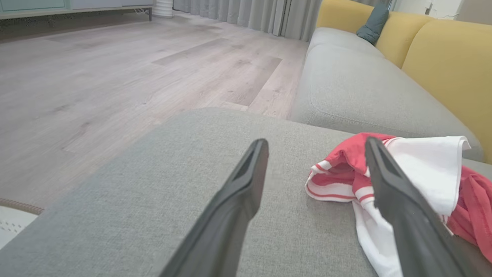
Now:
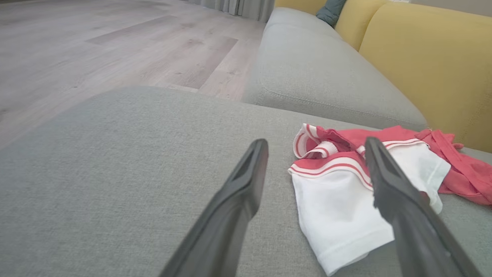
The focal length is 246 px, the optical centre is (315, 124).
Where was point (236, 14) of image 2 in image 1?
[280, 34]
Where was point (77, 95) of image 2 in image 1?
[146, 110]
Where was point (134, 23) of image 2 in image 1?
[192, 45]
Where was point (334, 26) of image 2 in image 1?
[375, 44]
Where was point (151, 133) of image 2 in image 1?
[230, 152]
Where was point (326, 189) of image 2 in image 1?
hidden
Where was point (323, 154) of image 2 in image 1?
hidden
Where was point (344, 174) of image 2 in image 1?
hidden
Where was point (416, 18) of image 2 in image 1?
[465, 36]
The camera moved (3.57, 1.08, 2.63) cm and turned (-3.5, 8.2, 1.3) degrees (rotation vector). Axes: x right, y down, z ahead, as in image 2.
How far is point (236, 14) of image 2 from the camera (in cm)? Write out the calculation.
Match in image 1: (280, 34)
Lens distortion: small
Corrected for the turn = (280, 34) rotated by (3.5, -8.2, -1.3) degrees = (239, 15)
Disparity in x = 239 - 236 = 3 px, too small to triangulate
Depth by eye ≈ 339.4 cm
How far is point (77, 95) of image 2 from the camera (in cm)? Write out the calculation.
Match in image 1: (146, 110)
Lens distortion: too large to triangulate
Depth by eye ≈ 91.1 cm
